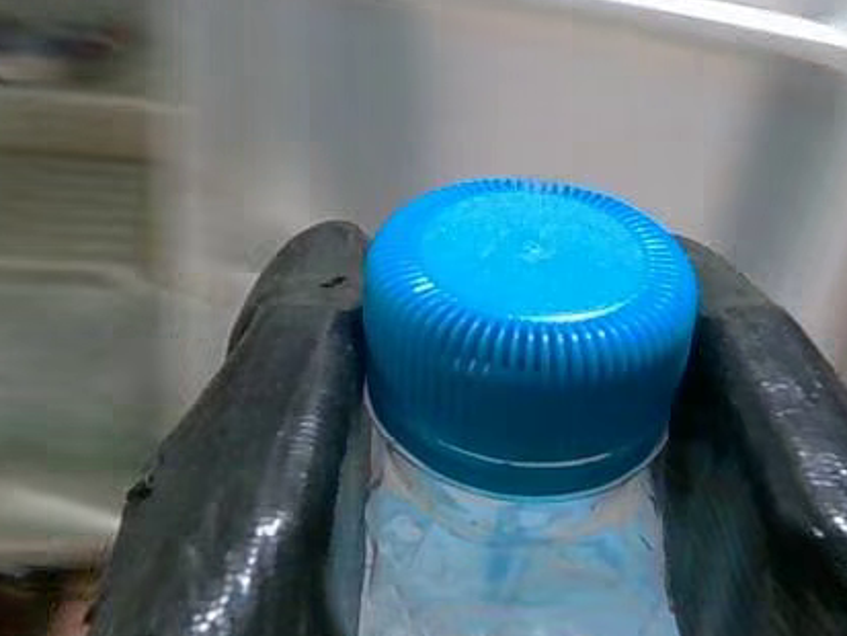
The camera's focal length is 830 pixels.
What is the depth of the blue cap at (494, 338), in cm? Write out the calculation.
Real size ≈ 2.8 cm
Endpoints: (366, 338), (692, 338)
Size in the image = 692 - 366 = 326 px
Distance = focal length × real size / size in the image = 830 × 2.8 / 326 = 7.1 cm
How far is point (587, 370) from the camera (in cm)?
6.5
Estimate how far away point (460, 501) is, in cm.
7.2
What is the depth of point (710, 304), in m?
0.076
